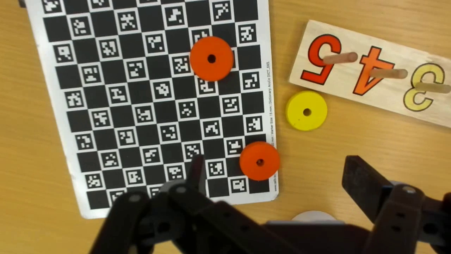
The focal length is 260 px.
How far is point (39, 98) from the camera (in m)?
0.26
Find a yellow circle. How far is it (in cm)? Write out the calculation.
Pixel: (306, 106)
Edges: (286, 110), (327, 110)
Span in the image = 327 - 286 = 41 px
Physical span ≈ 3.6 cm
Depth = focal length × physical span / span in the image = 260 × 3.6 / 41 = 22.8 cm
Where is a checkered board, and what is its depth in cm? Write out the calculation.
Pixel: (143, 115)
Edges: (53, 109), (273, 97)
Span in the image = √((273 - 53)² + (109 - 97)²) = 220 px
Physical span ≈ 20.1 cm
Depth = focal length × physical span / span in the image = 260 × 20.1 / 220 = 23.8 cm
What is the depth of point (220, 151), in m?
0.25
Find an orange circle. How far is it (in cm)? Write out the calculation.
Pixel: (212, 67)
Edges: (211, 36), (211, 81)
Span in the image = 81 - 36 = 45 px
Physical span ≈ 3.6 cm
Depth = focal length × physical span / span in the image = 260 × 3.6 / 45 = 20.8 cm
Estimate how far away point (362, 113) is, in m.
0.24
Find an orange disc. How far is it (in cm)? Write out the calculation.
Pixel: (259, 157)
Edges: (239, 161), (279, 161)
Span in the image = 279 - 239 = 40 px
Physical span ≈ 3.7 cm
Depth = focal length × physical span / span in the image = 260 × 3.7 / 40 = 24.1 cm
